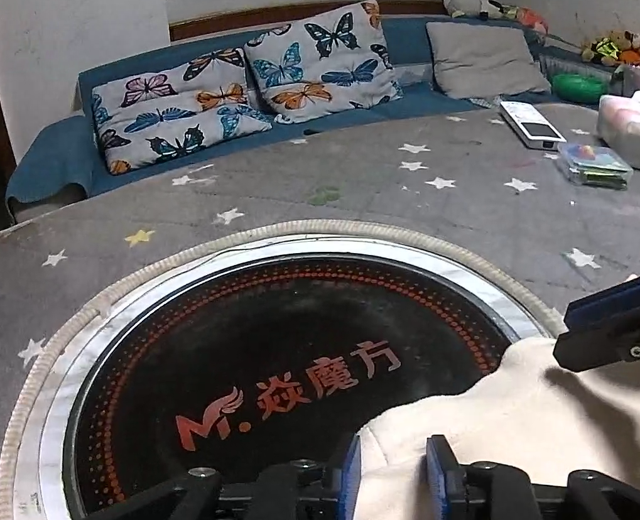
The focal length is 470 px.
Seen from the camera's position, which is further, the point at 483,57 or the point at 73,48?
the point at 483,57

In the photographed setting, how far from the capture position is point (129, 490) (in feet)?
0.57

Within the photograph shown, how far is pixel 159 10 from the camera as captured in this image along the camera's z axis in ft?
5.69

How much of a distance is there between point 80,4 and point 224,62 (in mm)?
727

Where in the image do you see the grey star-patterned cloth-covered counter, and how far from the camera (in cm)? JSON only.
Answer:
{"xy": [328, 191], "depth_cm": 39.3}

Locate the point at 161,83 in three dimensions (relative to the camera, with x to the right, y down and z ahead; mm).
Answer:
(-634, -703, 1667)

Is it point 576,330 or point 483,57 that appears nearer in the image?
point 576,330

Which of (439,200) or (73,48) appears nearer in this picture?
(439,200)

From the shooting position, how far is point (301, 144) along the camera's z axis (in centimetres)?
50.8

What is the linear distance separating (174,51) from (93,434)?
1.87m

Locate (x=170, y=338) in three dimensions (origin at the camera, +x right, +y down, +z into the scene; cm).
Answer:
(-8.8, 4.3, 25.9)

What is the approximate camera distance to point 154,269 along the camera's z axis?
1.042ft

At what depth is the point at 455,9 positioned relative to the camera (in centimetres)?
221.7

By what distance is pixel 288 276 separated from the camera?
0.30 m

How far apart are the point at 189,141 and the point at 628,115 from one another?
55.85 inches

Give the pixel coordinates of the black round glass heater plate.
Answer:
[265,367]

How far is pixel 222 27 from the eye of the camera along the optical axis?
1993 mm

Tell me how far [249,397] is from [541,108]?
0.61 m

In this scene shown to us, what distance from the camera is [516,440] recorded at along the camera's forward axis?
16.0cm
